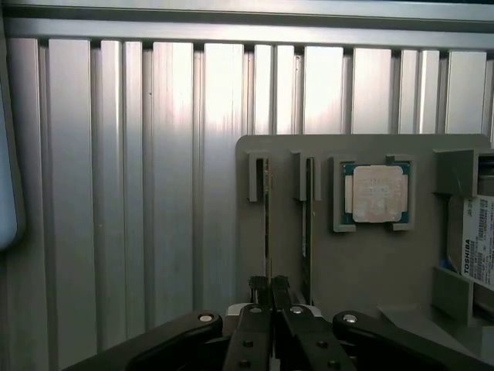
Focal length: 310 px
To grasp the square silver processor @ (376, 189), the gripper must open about 49 millimeters.
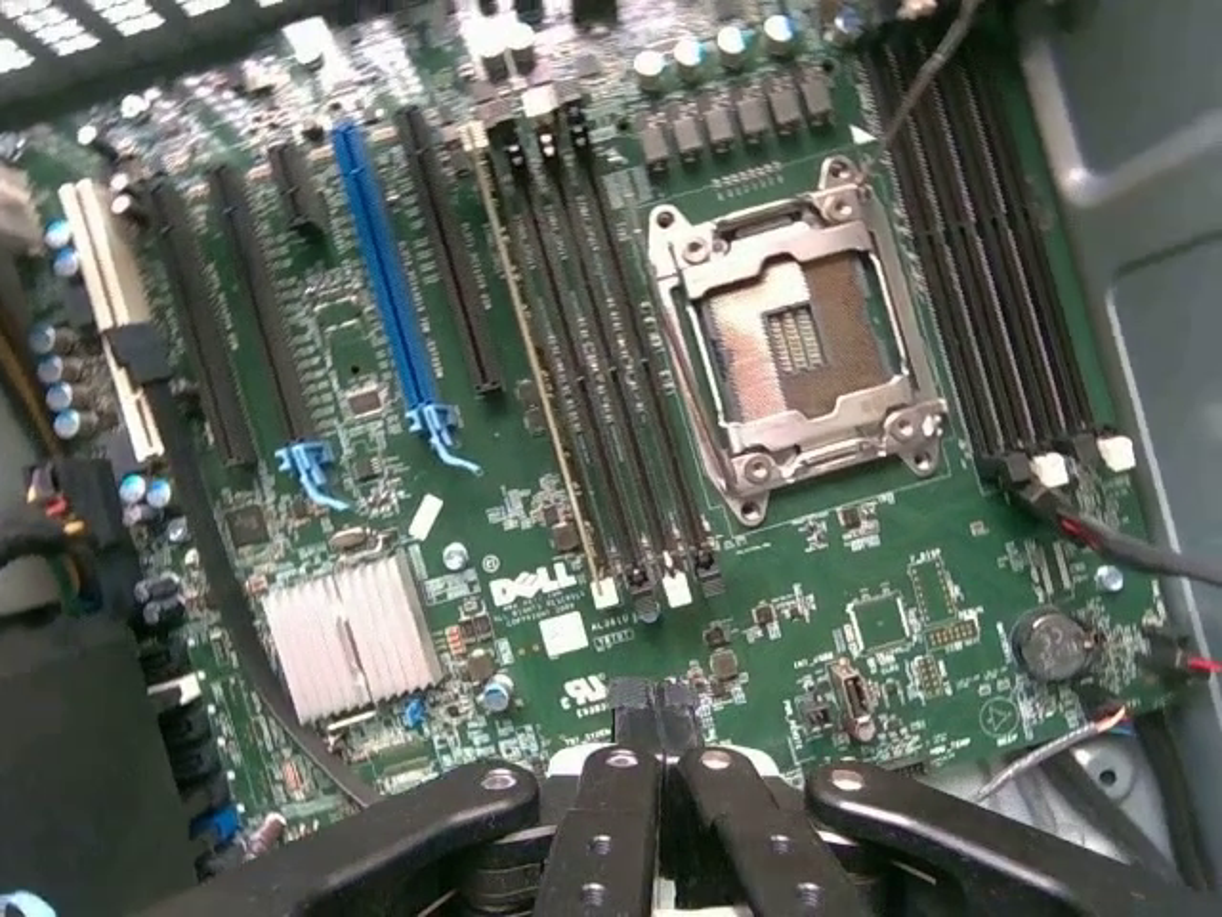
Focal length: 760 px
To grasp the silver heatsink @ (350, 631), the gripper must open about 45 millimeters.
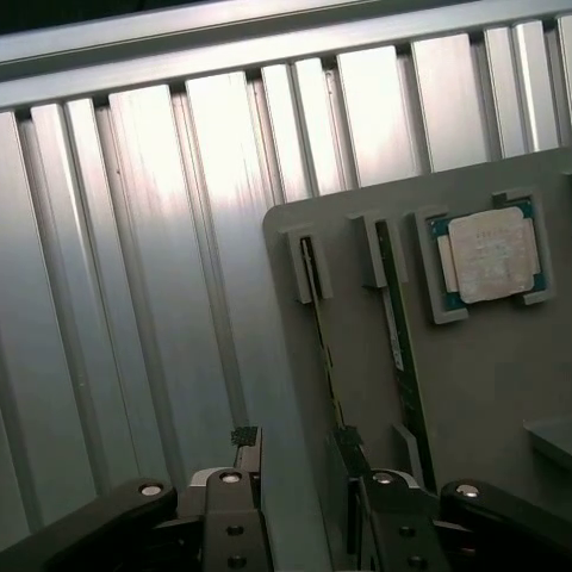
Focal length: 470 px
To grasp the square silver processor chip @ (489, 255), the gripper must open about 48 millimeters.
